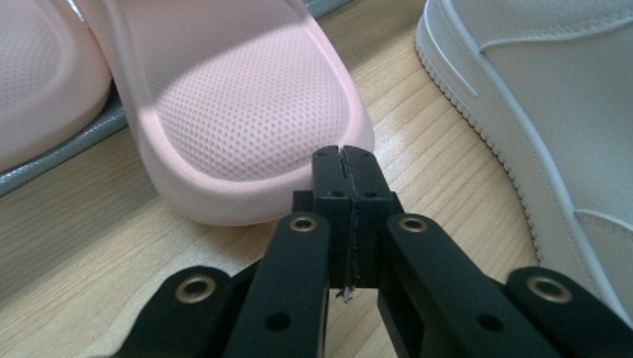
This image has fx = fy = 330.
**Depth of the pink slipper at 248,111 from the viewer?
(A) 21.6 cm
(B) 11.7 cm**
B

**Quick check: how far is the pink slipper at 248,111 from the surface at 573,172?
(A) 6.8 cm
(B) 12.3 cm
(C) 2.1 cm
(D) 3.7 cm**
B

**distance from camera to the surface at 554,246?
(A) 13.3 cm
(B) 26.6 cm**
A

